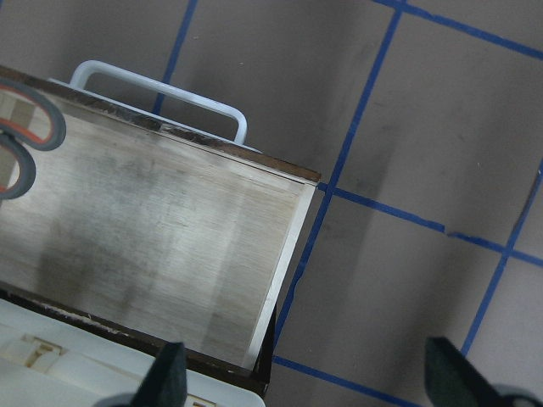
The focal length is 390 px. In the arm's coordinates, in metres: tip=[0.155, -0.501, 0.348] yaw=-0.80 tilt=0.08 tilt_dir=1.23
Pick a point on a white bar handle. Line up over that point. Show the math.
White bar handle: at (87, 68)
Going straight down, the gripper lands at: (294, 240)
Offset right in the picture ≈ -0.186 m
Offset up in the picture ≈ 0.179 m
Picture right, in the arm's axes = (cos(yaw), sin(yaw)) = (cos(-0.80), sin(-0.80)) = (0.697, -0.717)
Picture up, in the arm's axes = (-sin(yaw), cos(yaw)) = (0.717, 0.697)
Move = offset right * picture right + offset up * picture up = -0.186 * (0.697, -0.717) + 0.179 * (0.717, 0.697) = (-0.001, 0.258) m
Goal = tip + move = (0.155, -0.501) + (-0.001, 0.258) = (0.154, -0.243) m
Length of the move = sqrt((-0.001)^2 + 0.258^2) = 0.258 m
Lined up to begin with (within 0.02 m)? 0.258 >= 0.02, so no
